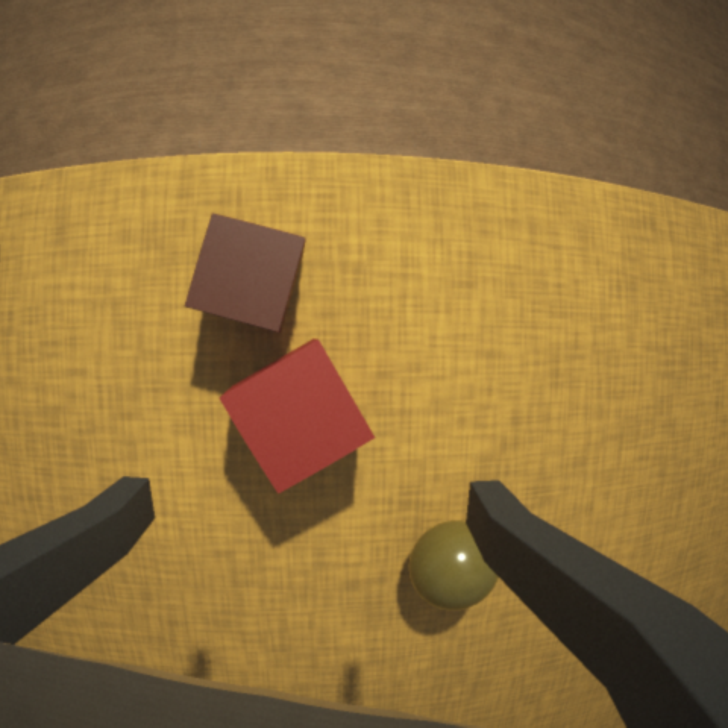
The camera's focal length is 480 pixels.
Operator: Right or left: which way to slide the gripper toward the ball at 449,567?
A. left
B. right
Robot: B
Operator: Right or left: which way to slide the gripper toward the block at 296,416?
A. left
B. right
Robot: A
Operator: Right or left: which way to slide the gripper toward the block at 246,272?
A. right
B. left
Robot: B
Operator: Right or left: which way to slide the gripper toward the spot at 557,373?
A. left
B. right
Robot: B
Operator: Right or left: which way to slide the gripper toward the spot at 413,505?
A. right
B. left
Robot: A
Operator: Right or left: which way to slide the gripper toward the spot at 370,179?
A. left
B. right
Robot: B
